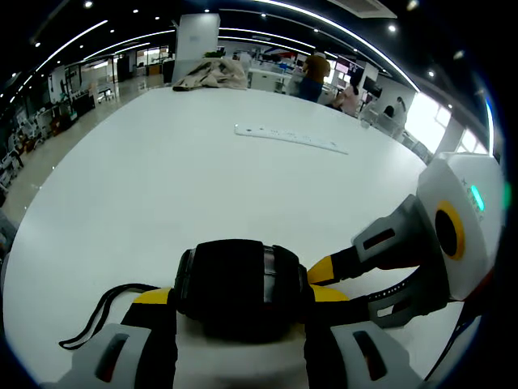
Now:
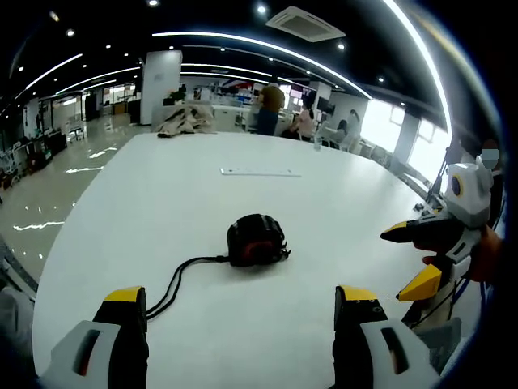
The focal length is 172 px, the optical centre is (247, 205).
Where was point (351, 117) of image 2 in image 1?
[398, 104]
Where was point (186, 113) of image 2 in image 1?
[212, 67]
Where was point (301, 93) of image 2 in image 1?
[347, 68]
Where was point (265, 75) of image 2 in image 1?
[309, 47]
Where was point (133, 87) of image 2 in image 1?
[167, 49]
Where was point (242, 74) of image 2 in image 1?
[285, 43]
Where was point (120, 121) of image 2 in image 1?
[154, 81]
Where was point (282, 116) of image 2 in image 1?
[325, 89]
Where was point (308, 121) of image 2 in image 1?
[353, 97]
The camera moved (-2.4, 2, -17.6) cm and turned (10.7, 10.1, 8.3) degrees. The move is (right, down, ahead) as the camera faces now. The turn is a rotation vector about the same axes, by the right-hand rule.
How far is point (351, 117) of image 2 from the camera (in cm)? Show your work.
Match in image 1: (398, 104)
Lens distortion: too large to triangulate
Depth ≈ 330.4 cm
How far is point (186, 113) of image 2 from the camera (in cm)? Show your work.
Match in image 1: (212, 67)
Lens distortion: too large to triangulate
Depth ≈ 101.3 cm
